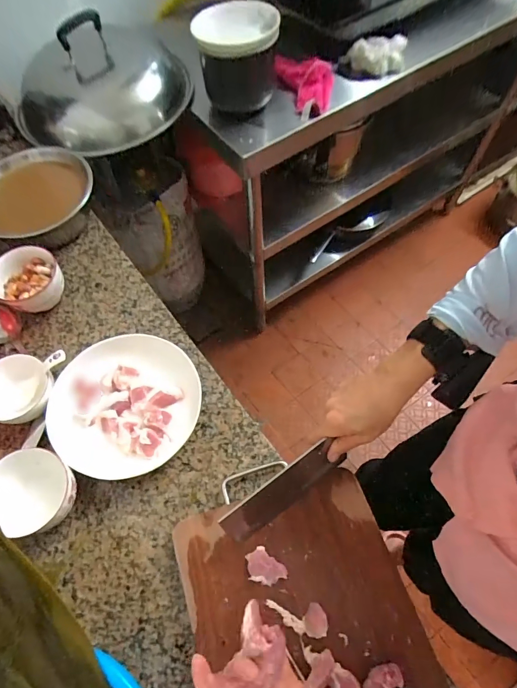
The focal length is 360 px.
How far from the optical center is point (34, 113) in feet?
3.09

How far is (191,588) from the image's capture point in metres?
0.39

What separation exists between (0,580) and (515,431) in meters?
0.52

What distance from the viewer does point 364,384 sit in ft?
1.30

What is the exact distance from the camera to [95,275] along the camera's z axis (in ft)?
2.31

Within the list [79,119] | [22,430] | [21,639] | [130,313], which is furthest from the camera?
[79,119]

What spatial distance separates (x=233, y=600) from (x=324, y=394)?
3.395 feet

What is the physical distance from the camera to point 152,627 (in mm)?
388

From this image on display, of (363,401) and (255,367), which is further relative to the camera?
(255,367)

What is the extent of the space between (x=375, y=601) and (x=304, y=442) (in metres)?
0.90

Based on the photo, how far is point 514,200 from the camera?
1.79 metres

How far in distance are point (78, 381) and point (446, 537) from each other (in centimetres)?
54.9

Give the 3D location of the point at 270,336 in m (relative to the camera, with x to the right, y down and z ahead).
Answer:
(0.047, -0.005, 1.514)

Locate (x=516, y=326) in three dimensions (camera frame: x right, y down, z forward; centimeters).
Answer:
(26.6, -1.2, 38.1)

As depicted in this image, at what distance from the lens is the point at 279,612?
37.2 centimetres

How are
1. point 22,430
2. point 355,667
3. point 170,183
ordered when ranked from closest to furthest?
1. point 355,667
2. point 22,430
3. point 170,183

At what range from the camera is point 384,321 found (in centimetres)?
169.7

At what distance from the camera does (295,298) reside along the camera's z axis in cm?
151.5

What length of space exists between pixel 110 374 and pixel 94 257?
0.931 feet

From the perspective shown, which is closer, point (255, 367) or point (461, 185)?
point (255, 367)

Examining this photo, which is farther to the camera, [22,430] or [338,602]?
[22,430]

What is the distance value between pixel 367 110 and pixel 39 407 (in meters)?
1.06

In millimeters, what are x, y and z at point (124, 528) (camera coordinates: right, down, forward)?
(-187, 261, 454)
